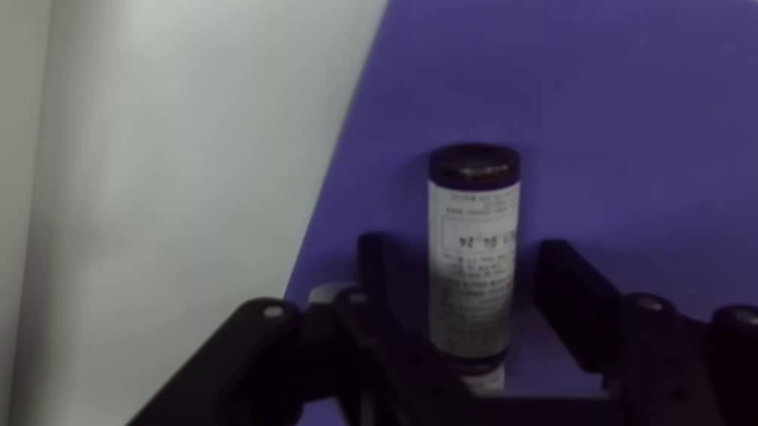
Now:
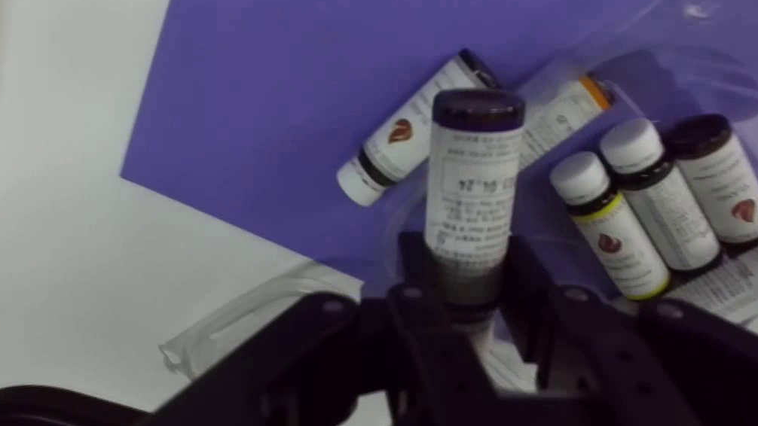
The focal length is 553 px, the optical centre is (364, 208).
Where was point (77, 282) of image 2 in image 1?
out of view
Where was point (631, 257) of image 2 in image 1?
out of view
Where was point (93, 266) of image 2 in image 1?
out of view
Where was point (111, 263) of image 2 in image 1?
out of view
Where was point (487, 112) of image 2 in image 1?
moved
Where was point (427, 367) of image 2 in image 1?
on the gripper
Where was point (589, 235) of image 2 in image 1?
out of view
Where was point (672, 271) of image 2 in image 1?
out of view
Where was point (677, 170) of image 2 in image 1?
out of view
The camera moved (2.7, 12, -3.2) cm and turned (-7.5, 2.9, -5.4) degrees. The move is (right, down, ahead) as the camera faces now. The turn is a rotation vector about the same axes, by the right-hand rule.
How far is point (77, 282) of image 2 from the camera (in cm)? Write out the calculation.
Match in image 1: out of view, so can't triangulate
Depth by eye ≈ 30.9 cm
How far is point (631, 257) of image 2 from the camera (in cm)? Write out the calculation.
Match in image 1: out of view, so can't triangulate
Depth by eye ≈ 24.3 cm
